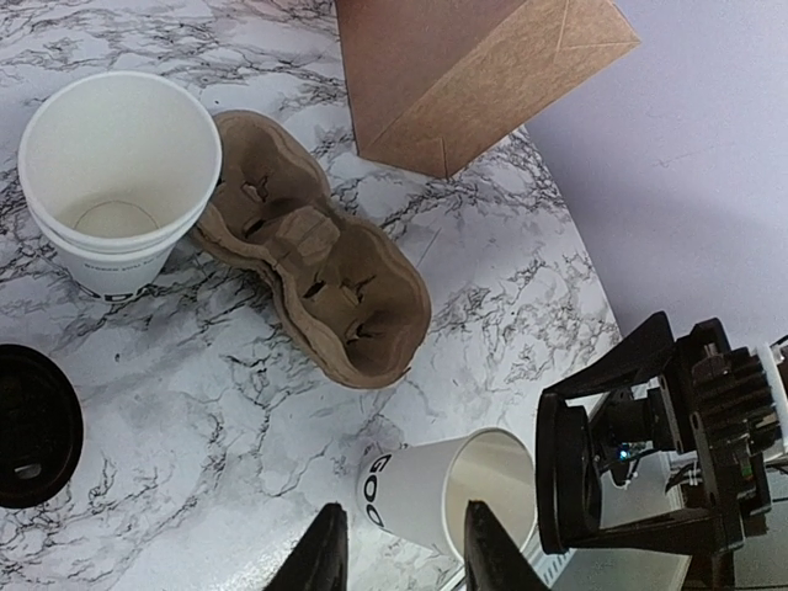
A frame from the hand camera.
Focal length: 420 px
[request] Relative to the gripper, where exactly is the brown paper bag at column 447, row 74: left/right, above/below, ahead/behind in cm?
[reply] 3.4 right; 12.8 up; 27.5 forward
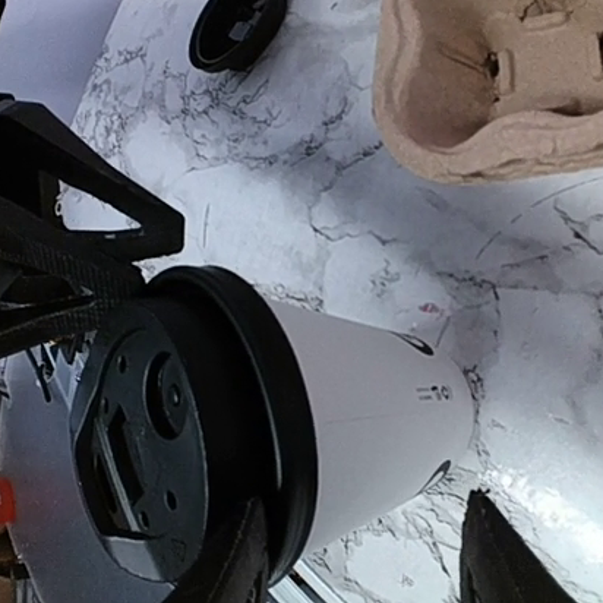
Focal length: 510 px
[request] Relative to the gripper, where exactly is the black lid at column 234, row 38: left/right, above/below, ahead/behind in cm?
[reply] 8.6 left; 9.1 up; 29.9 forward
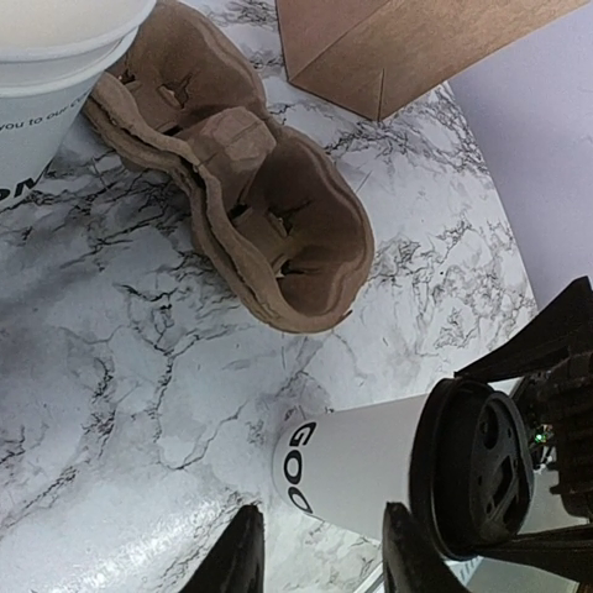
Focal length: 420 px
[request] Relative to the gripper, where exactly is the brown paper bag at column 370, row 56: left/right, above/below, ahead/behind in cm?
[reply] 3.9 right; 14.6 up; 28.7 forward
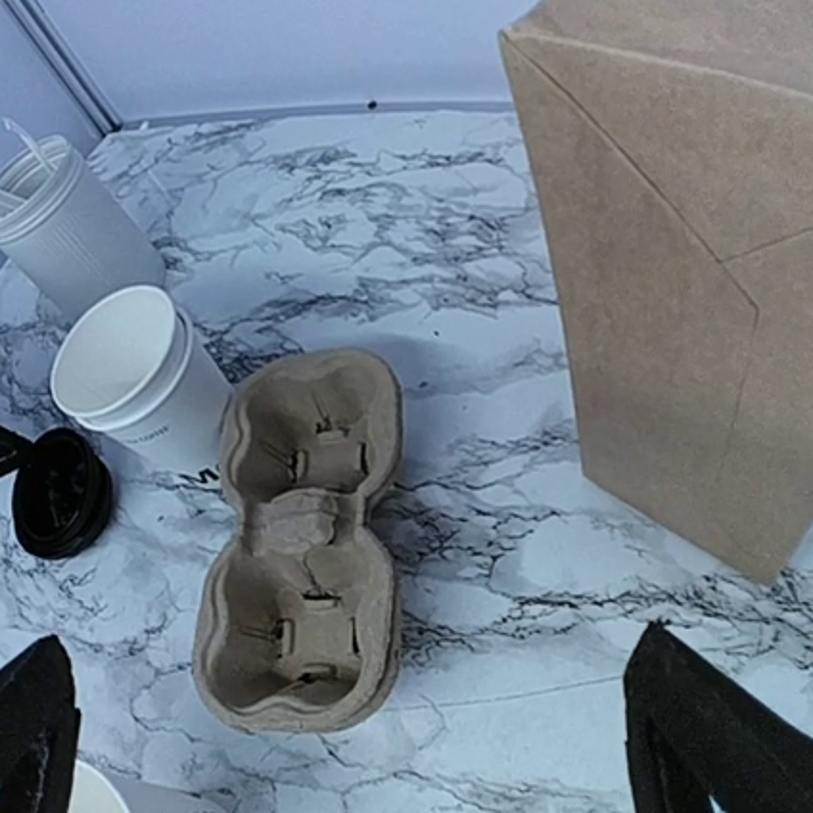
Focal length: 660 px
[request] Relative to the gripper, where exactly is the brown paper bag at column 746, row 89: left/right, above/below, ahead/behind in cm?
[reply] 8.1 right; 8.6 up; 6.1 forward
